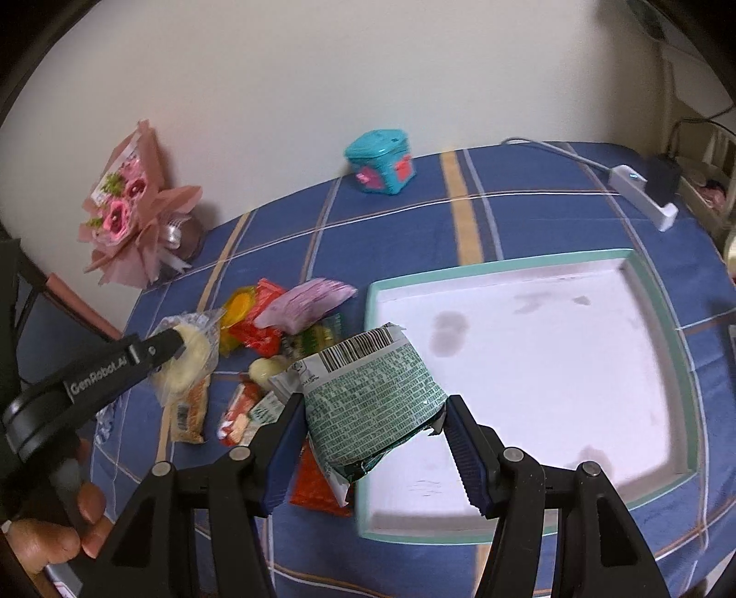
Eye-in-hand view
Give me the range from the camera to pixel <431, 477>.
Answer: 196 millimetres
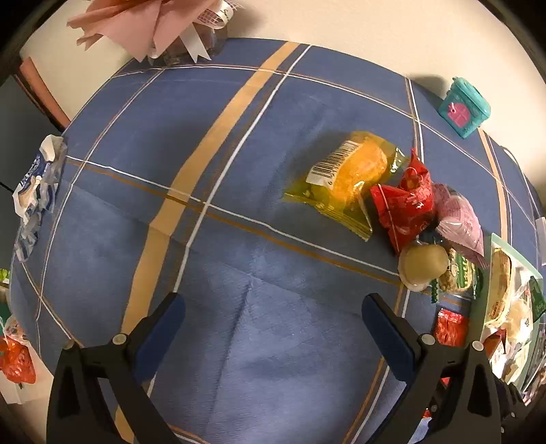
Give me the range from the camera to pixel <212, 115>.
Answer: 206 millimetres
